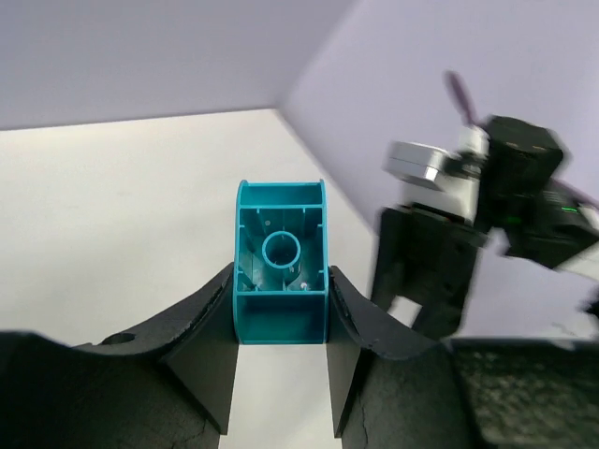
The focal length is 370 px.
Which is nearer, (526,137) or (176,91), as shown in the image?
(526,137)

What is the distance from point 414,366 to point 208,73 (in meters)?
0.78

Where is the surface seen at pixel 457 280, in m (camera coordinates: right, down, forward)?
(0.123, 0.041, 0.282)

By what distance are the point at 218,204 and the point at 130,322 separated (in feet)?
0.91

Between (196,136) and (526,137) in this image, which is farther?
(196,136)

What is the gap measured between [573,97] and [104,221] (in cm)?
83.4

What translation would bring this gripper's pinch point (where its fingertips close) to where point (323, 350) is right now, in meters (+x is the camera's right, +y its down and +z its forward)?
(0.050, 0.199, 0.493)

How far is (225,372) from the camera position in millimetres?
108

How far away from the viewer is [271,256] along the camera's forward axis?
13.5 centimetres

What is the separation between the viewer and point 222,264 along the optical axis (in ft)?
2.01

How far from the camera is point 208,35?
64.1 cm

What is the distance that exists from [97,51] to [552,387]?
639 mm

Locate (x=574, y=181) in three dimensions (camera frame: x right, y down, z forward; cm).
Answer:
(54.1, -9.0, 70.9)

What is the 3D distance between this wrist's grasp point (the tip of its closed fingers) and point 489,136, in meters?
0.23

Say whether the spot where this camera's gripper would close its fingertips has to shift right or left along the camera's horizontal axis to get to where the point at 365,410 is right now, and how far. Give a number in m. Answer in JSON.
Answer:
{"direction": "right", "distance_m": 0.017}

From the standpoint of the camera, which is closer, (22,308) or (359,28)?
(22,308)

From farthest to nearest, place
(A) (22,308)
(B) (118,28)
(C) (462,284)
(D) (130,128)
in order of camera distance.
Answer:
1. (D) (130,128)
2. (B) (118,28)
3. (A) (22,308)
4. (C) (462,284)

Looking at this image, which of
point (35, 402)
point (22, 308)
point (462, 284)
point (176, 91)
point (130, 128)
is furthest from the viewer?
point (176, 91)

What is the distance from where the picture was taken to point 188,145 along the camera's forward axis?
2.373 ft

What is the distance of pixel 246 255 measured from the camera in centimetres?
13.2

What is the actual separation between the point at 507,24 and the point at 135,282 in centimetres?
79.5

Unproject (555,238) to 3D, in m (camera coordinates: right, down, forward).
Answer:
(0.231, 0.010, 0.325)

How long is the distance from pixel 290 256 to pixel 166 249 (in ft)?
1.55

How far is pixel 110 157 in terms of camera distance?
1.952 ft

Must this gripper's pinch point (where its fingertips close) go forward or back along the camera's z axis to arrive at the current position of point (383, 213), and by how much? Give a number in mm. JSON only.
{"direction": "forward", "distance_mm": 154}

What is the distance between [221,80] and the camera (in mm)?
776

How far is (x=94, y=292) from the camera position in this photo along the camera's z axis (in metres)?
0.47
